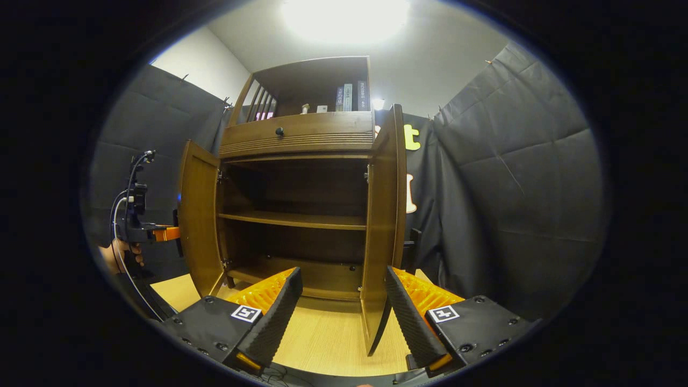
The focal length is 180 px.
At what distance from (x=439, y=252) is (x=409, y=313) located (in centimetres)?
114.0

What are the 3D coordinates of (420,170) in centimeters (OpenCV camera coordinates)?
(55.4, -23.1, 118.4)

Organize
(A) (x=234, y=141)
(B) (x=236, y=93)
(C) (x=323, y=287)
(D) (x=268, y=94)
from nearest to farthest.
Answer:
(A) (x=234, y=141) < (C) (x=323, y=287) < (D) (x=268, y=94) < (B) (x=236, y=93)

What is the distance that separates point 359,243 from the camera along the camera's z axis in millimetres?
867

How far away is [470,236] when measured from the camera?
759 mm

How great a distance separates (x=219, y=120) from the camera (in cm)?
103.3

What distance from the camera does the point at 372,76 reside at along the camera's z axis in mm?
521

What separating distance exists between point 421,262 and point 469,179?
741mm

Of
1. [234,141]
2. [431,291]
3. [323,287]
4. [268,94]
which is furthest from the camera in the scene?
[268,94]

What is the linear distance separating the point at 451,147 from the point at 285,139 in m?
1.06

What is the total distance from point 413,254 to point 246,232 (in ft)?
2.54

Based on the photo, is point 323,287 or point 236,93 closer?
point 323,287

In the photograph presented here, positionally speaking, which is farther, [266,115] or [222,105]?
[222,105]

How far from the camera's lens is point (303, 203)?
0.85 metres

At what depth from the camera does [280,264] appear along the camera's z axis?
2.449 feet

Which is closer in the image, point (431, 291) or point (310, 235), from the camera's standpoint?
point (431, 291)

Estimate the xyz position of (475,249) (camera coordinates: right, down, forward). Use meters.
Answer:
(0.701, 0.320, 0.701)

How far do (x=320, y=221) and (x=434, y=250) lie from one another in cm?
92.6

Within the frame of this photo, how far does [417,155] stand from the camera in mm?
1209

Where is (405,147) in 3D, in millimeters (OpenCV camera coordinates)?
(69, -66, 186)

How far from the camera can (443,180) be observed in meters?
1.04

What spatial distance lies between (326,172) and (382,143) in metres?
0.60

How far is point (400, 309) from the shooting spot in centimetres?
8.9
